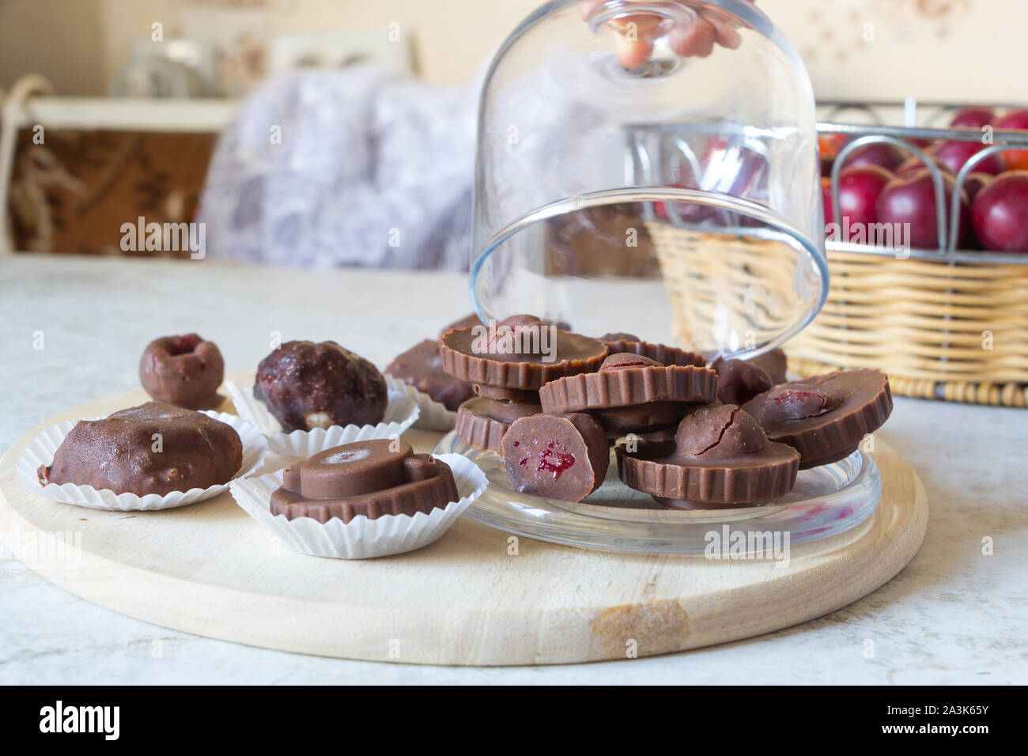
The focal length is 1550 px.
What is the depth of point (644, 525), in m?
0.404
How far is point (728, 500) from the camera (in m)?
0.398
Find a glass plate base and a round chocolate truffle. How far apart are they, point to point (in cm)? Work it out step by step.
Glass plate base: pixel (674, 527), depth ~ 40.3 cm
Round chocolate truffle: pixel (146, 451), depth ~ 42.4 cm
Gap across the image ~ 14.4 cm
Depth gap = 42.4 - 40.3 = 2.1 cm
Distance = sqrt(gap across the image**2 + depth gap**2) = sqrt(14.4**2 + 2.1**2) = 14.6 cm
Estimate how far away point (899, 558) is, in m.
0.415
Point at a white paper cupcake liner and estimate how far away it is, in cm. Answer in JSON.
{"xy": [359, 527], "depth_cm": 38.9}
